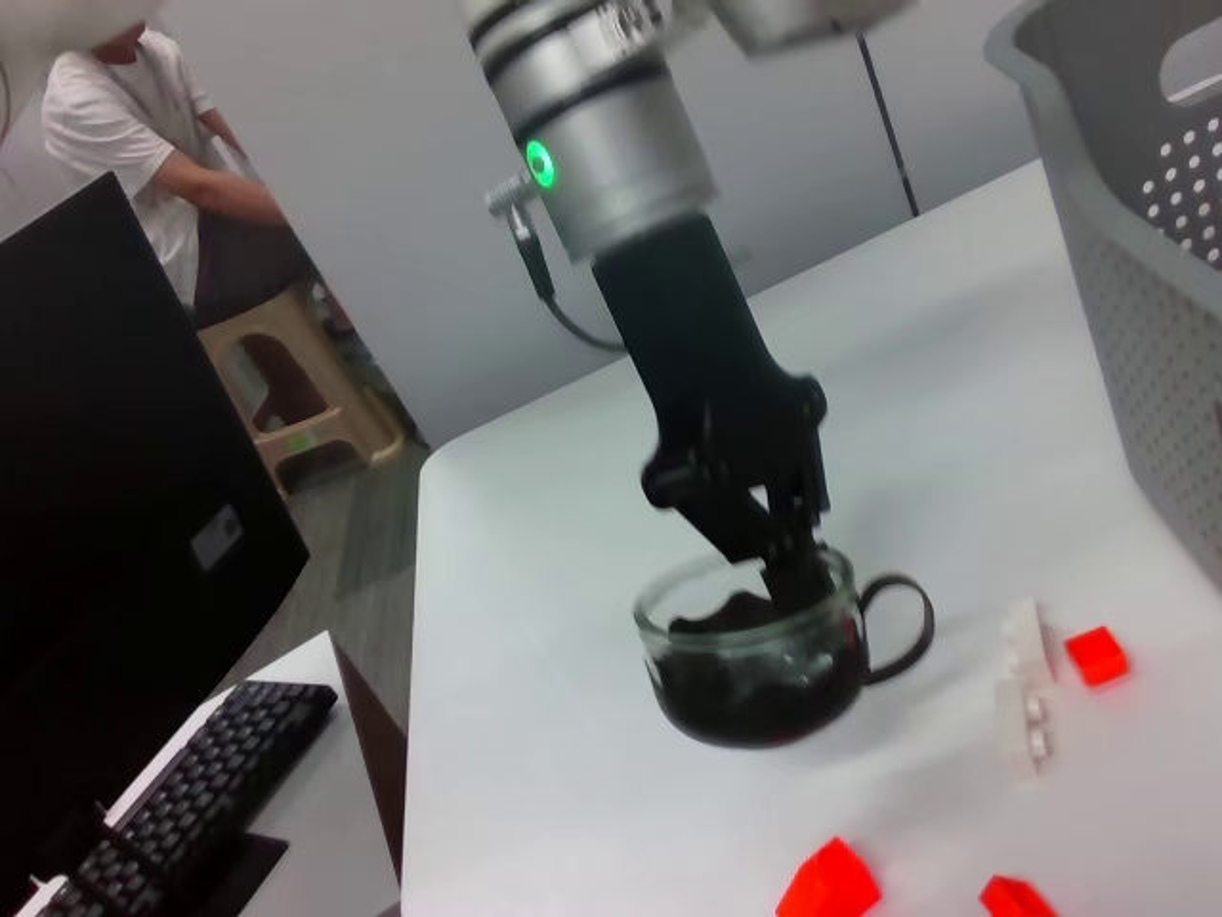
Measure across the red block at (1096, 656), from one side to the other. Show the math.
Actual size ≈ 1.5 cm
Edge pixels: (1077, 666), (1118, 646)
Size in pixels = √((1118 - 1077)² + (666 - 646)²) = 46 px
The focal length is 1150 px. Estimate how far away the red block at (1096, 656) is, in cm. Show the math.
Distance = focal length × actual size / size in pixels = 1150 × 1.5 / 46 = 37.5 cm
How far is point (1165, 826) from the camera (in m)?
0.355
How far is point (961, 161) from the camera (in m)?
0.767
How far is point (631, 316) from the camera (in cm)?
38.8
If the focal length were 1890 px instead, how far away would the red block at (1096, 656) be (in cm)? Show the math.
Distance = focal length × actual size / size in pixels = 1890 × 1.5 / 46 = 61.6 cm
